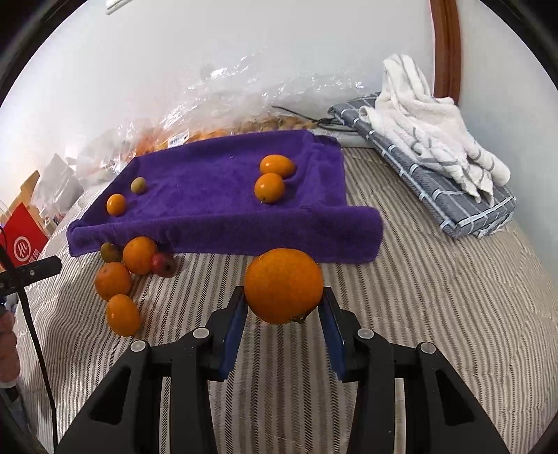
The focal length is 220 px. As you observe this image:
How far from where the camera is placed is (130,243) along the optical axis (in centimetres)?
17.2

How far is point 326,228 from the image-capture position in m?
0.163

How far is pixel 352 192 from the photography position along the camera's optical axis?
0.792 ft

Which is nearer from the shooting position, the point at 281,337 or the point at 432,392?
the point at 432,392

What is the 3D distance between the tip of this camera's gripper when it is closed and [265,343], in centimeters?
3.7

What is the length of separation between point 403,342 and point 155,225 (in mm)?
228

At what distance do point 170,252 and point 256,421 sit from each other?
17.1cm

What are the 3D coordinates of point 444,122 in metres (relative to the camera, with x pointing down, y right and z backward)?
(-0.145, 0.204, -0.185)

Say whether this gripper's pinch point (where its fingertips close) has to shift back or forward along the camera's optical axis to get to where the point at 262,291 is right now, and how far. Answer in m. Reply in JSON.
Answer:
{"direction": "back", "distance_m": 0.031}

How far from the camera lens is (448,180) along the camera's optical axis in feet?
0.657

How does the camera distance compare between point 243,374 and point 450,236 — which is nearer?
point 243,374

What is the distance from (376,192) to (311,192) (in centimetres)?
10.1

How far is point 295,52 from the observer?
331 mm

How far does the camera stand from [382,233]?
0.162m

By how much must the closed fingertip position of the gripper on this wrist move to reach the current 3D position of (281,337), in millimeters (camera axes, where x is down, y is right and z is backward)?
(31, -2, -6)

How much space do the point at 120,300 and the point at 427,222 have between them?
303mm

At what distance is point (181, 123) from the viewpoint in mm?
372

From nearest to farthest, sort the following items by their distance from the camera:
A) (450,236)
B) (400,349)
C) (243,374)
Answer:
(400,349)
(243,374)
(450,236)

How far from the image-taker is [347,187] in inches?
9.84

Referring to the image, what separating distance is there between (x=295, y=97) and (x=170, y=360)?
391mm

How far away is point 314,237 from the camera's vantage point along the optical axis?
0.549 feet

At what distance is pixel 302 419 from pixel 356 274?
0.380 ft

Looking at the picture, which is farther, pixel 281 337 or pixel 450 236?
pixel 450 236

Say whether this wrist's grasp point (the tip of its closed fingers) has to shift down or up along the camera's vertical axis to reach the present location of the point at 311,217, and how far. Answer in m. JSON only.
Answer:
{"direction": "up", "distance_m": 0.052}

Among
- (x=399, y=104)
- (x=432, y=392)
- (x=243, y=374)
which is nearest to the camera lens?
(x=432, y=392)

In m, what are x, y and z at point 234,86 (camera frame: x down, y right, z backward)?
(-0.303, -0.098, -0.346)

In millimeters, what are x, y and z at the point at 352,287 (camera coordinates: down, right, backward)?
(38, 53, -156)
